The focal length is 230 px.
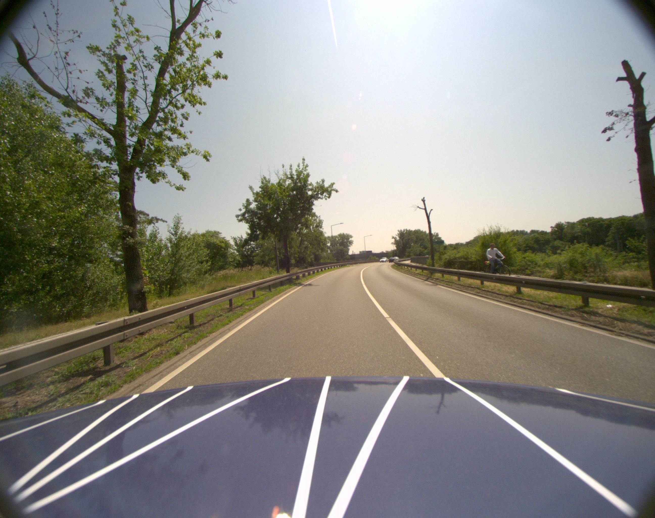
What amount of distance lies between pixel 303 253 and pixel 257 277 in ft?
37.9

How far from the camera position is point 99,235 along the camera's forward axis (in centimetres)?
774

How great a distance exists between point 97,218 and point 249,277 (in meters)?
12.8

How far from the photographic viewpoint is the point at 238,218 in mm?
15018

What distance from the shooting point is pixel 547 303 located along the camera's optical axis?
22.0 ft

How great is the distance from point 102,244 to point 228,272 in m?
11.9

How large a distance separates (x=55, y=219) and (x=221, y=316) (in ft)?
16.4

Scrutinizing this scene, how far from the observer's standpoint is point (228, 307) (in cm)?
740

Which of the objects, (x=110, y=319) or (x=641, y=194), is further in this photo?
(x=110, y=319)

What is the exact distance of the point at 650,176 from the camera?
4.49 meters

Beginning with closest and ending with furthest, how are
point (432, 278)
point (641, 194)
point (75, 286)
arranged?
point (641, 194) < point (75, 286) < point (432, 278)

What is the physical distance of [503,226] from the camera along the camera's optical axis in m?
14.0

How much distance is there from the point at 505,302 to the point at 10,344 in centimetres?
1317

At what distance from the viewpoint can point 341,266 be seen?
129 ft

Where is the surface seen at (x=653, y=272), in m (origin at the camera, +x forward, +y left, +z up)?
(4.56, -6.44, -0.22)

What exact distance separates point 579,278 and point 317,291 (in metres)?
10.9

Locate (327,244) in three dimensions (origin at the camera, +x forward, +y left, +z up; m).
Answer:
(39.42, 0.24, 2.95)

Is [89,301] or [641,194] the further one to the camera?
[89,301]

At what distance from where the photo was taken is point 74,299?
7808mm

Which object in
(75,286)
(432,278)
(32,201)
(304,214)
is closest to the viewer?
(32,201)

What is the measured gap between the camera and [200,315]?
5235 millimetres

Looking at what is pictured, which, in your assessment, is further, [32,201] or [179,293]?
[179,293]

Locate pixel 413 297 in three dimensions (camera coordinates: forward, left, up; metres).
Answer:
(9.34, -3.43, -1.45)
